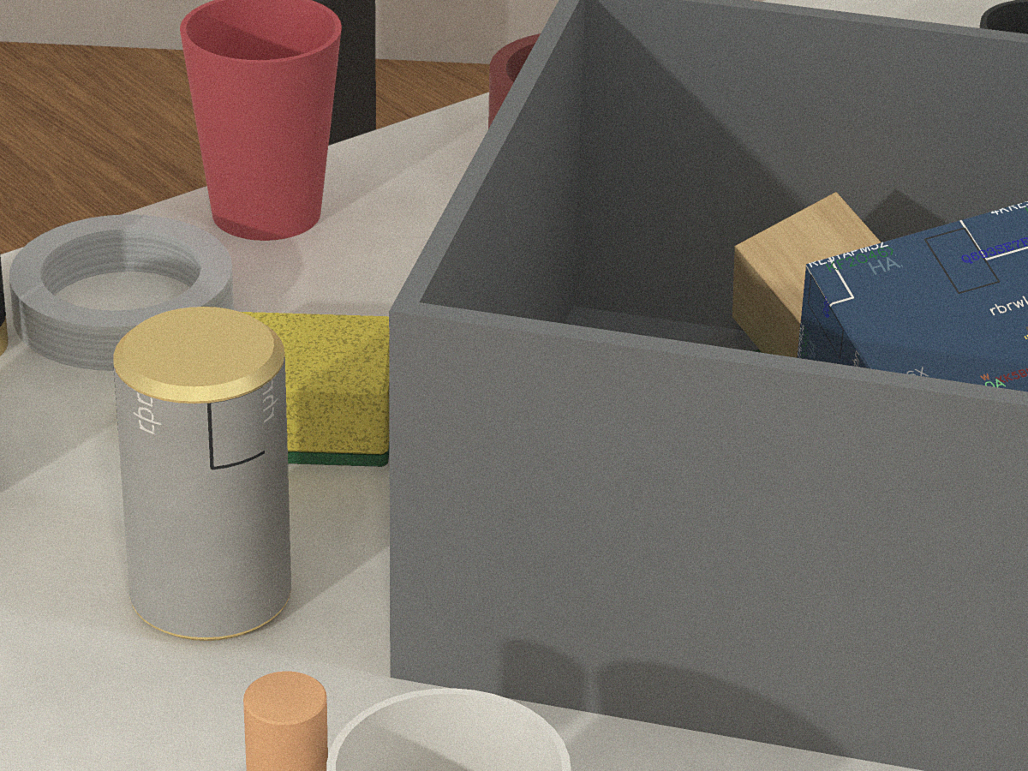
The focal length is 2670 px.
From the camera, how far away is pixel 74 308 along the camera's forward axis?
1.24 m

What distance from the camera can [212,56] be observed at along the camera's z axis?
1.28 metres

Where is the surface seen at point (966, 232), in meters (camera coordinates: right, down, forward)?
(0.176, -0.060, 1.041)

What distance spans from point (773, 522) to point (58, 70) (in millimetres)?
2736

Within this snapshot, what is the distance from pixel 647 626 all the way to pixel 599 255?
30.2cm

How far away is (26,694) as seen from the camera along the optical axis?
1044mm

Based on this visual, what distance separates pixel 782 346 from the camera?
3.832 ft

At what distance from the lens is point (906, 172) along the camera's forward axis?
1212 mm

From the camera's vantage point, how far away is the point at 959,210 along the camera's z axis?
121.6cm

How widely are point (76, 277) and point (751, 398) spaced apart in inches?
18.45

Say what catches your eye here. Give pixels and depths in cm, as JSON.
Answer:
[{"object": "cup", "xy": [263, 110], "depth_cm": 129.5}]

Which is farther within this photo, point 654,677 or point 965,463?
point 654,677

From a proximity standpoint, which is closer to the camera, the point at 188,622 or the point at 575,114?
the point at 188,622

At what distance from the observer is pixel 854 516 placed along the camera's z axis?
96.5 centimetres

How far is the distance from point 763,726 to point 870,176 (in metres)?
0.30

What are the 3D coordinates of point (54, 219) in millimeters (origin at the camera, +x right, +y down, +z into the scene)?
(-557, -201, 3240)

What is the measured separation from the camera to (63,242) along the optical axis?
4.236 feet

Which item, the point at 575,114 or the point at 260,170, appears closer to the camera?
the point at 575,114
